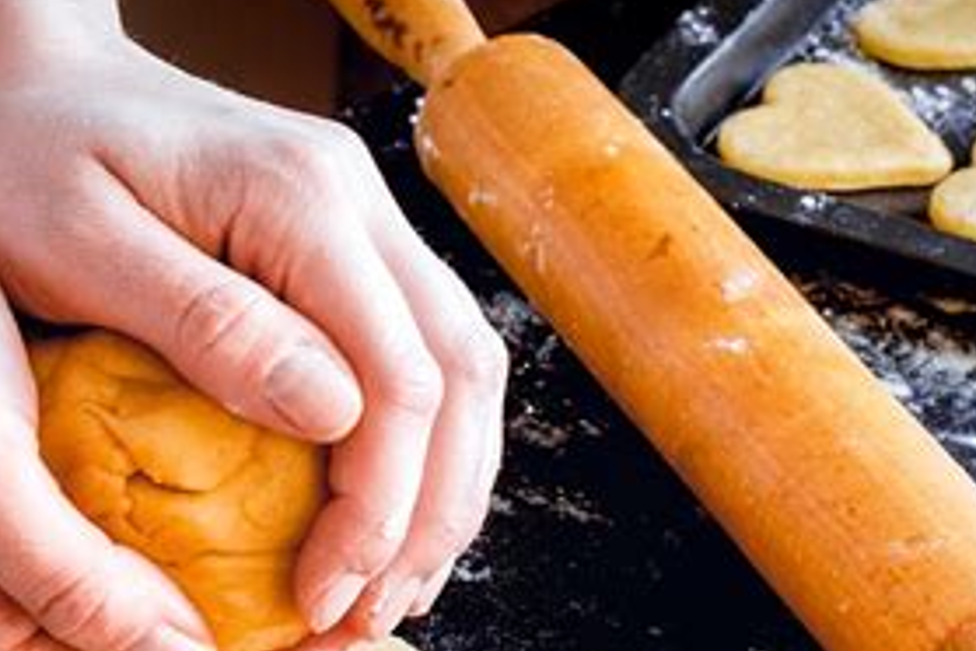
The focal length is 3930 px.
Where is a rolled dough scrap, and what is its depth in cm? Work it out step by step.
Location: (183, 484)
Edge pixels: (47, 341), (306, 635)
Apparent size = sqrt((306 - 47)^2 + (635 - 341)^2) = 392 px
Actual size ≈ 7.4 cm
Depth = focal length * actual size / apparent size = 3930 * 7.4 / 392 = 74.2 cm
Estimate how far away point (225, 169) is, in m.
0.731
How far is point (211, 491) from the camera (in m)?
0.739
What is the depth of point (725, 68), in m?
1.094
